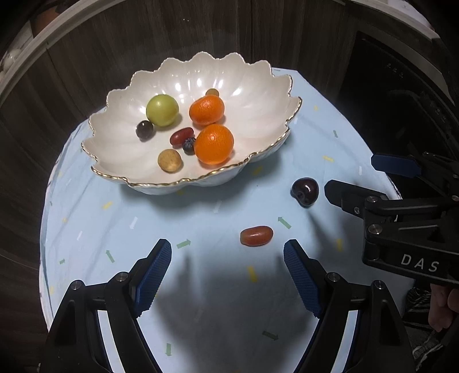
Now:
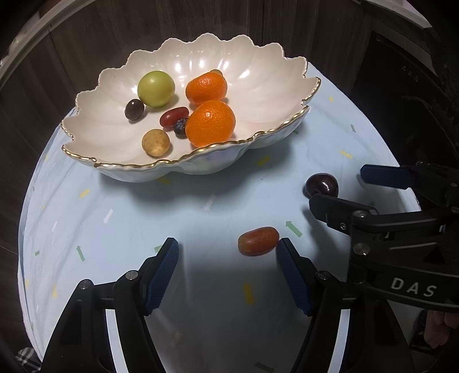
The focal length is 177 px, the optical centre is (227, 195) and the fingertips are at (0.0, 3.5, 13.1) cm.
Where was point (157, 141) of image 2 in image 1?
[171, 159]
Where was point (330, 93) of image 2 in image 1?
[315, 102]
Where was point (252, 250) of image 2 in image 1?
[252, 242]
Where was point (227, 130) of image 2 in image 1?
[228, 149]
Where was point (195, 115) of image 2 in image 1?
[202, 139]
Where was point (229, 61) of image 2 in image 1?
[223, 80]
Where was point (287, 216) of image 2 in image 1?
[278, 213]
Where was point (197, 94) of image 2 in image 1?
[200, 116]
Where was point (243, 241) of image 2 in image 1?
[244, 235]
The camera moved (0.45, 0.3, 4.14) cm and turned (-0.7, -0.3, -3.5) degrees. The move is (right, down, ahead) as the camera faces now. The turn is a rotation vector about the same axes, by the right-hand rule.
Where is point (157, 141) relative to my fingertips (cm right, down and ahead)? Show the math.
Match in image 1: (171, 159)
Lens distortion: too large to triangulate
Depth by eye ≈ 14.4 cm
Right of the camera ≈ -6.2 cm
Down from the camera ≈ -4.8 cm
Offset = (right, down, depth) - fingertips = (-6.2, -4.8, 14.4) - (0.0, 3.5, 13.1) = (-6.2, -8.3, 1.3) cm
Between the fingers? no
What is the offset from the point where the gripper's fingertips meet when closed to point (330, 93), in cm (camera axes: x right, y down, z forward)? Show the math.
Match in image 1: (315, 102)
Lens distortion: too large to triangulate
Depth by eye ≈ 21.2 cm
Right of the camera ≈ 16.5 cm
Down from the camera ≈ -16.2 cm
Offset = (right, down, depth) - fingertips = (16.5, -16.2, 21.2) - (0.0, 3.5, 13.1) = (16.5, -19.7, 8.1) cm
Between the fingers? no
